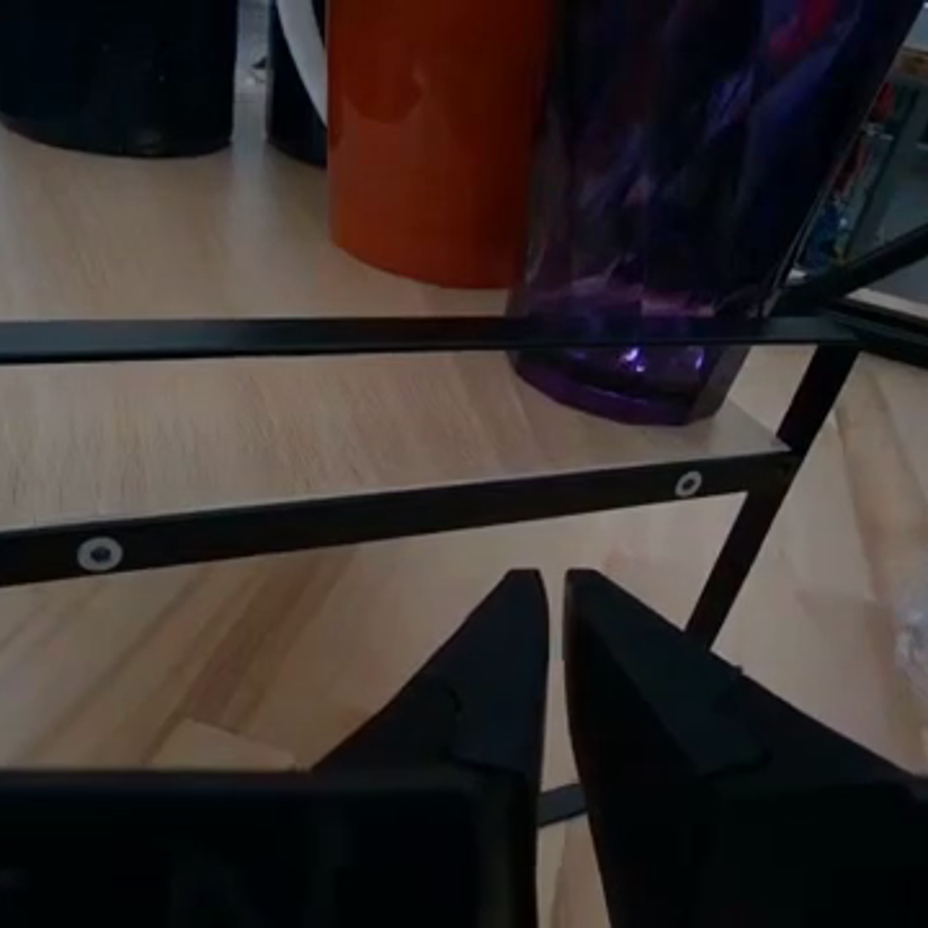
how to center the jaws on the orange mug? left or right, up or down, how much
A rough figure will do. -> left 3 cm / up 8 cm
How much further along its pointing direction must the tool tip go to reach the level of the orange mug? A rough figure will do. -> about 17 cm
